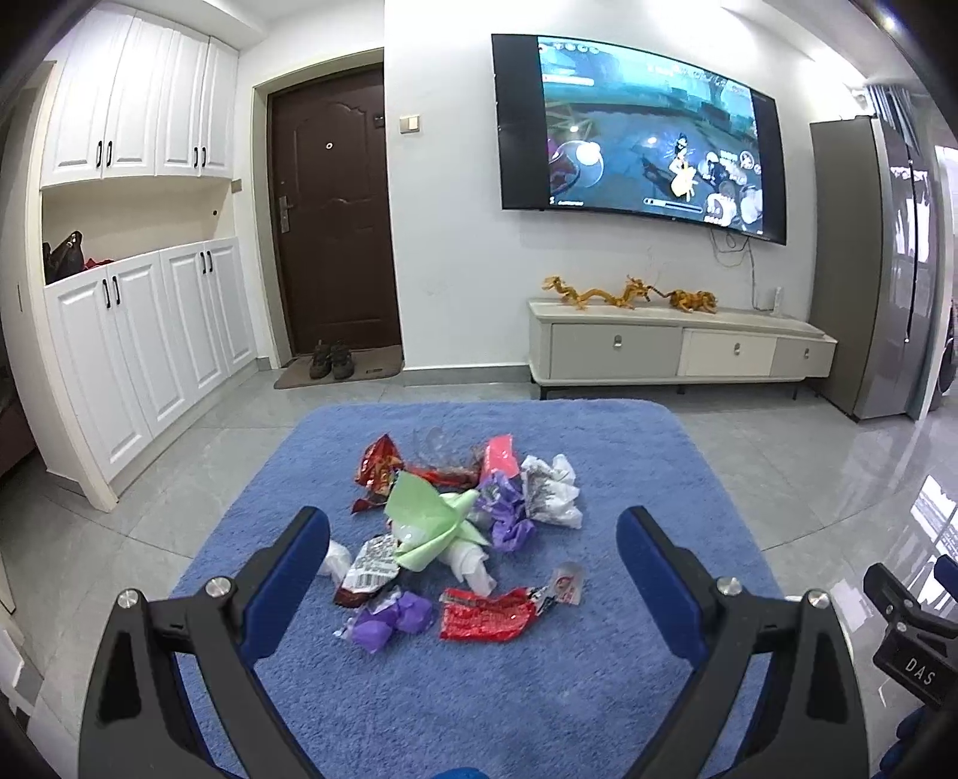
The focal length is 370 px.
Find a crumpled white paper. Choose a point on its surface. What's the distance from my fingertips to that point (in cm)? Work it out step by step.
Where the fingertips would meet: at (473, 500), depth ≈ 13.1 cm
Crumpled white paper: at (548, 491), depth ≈ 32.9 cm
Ahead = object depth − fingertip depth = 32.9 − 13.1 = 19.8 cm
Right of the fingertips ≈ 7.0 cm
Down from the fingertips ≈ 4.5 cm
Total distance = √(ahead² + right² + down²) = √(19.8² + 7.0² + 4.5²) = 21.5 cm
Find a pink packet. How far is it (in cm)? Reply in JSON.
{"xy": [500, 455], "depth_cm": 39.0}
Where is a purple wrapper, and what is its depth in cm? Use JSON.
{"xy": [390, 617], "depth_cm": 22.6}
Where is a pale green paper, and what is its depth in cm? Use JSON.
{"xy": [429, 518], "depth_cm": 27.3}
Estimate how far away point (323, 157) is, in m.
1.792
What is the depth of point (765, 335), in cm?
132.2
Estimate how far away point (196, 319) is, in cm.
151.0
